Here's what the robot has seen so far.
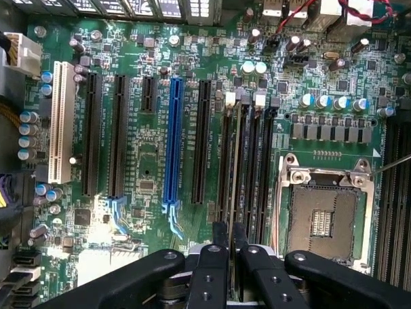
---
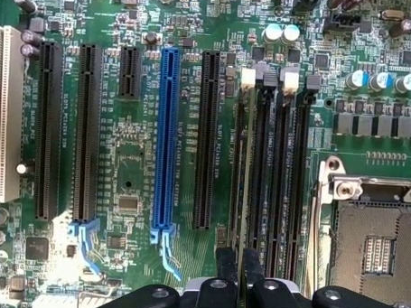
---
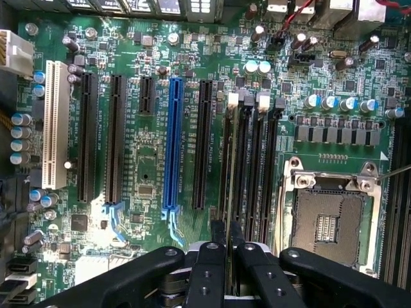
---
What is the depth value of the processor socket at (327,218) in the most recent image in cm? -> 18.5
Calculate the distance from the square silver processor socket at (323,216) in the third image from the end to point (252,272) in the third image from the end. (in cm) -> 13.1
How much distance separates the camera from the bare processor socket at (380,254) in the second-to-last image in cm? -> 18.8
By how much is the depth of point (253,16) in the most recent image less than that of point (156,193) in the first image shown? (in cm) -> 2.7
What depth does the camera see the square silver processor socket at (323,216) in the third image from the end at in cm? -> 20.2
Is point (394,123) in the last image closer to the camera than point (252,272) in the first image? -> No.
